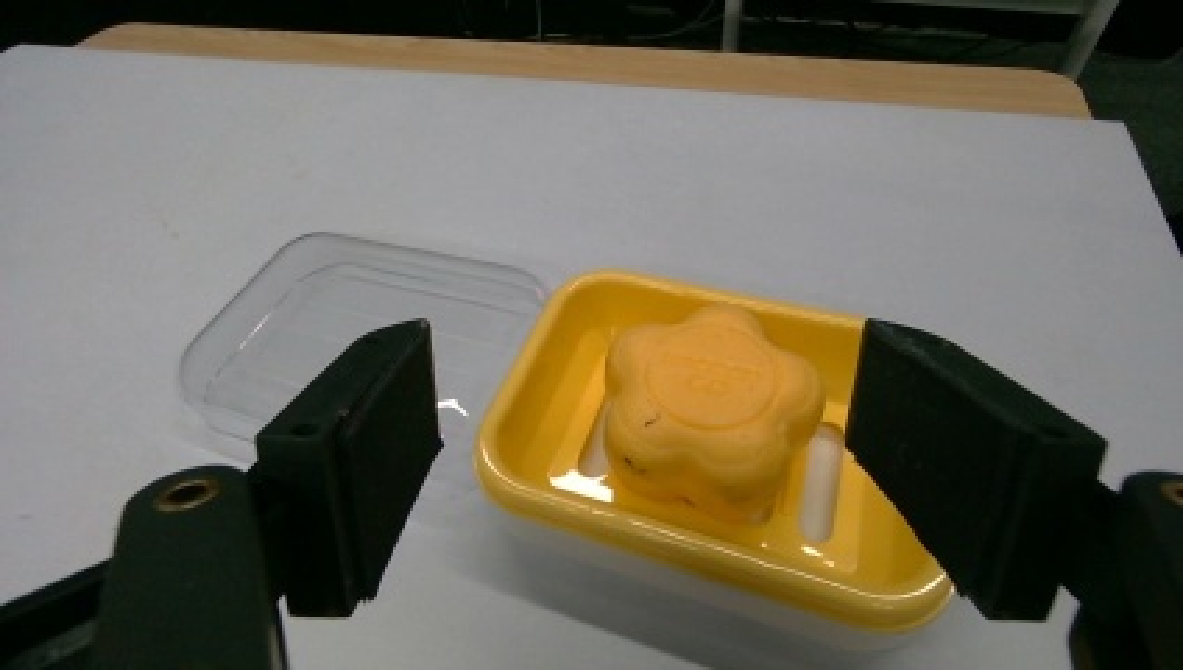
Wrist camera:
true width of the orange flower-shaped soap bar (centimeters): 5.9
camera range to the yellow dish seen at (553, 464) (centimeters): 19.6
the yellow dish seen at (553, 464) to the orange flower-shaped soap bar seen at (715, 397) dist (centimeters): 6.1
